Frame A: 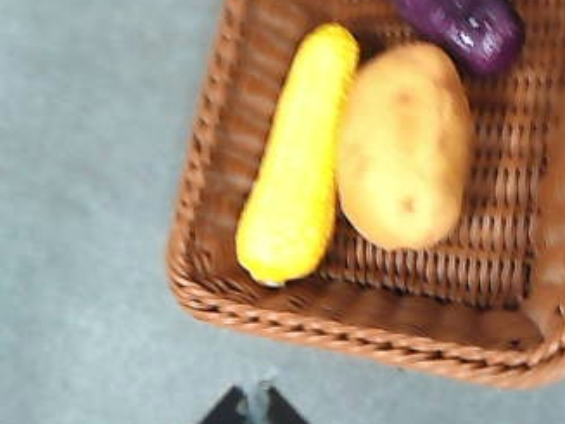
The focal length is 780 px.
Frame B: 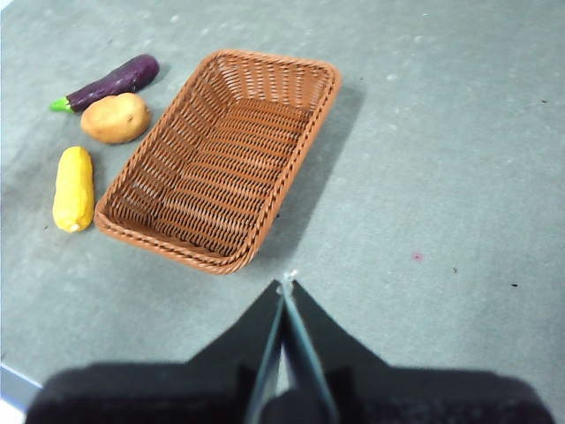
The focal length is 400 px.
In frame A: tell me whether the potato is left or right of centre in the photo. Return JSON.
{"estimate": "right"}
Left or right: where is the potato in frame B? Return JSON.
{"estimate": "left"}
